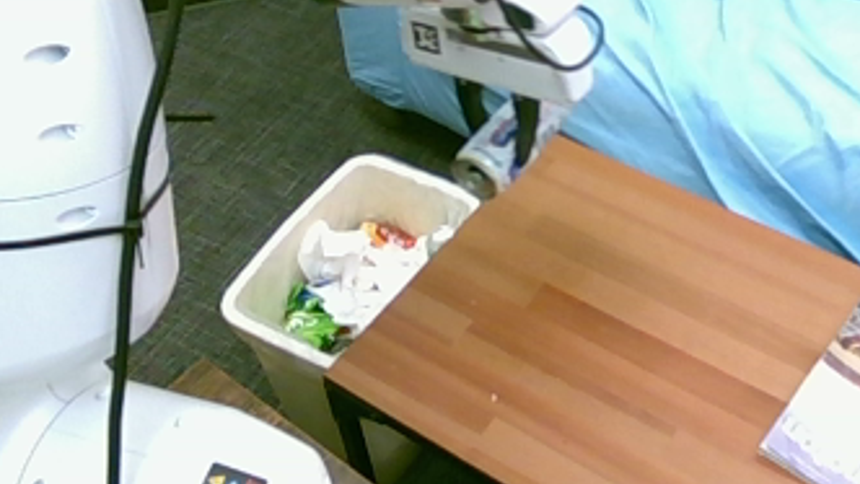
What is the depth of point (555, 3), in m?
0.895
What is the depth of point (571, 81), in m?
0.924
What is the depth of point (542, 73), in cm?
93.5
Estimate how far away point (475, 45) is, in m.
0.967
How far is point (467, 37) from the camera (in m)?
0.971
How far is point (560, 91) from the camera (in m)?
0.934
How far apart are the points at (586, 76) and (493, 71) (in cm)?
9.1
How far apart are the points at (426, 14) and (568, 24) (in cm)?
15.0
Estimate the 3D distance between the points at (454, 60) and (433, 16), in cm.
4.7
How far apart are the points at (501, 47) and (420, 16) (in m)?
0.094
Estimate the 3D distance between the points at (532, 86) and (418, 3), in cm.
16.9
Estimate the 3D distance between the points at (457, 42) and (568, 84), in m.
0.126
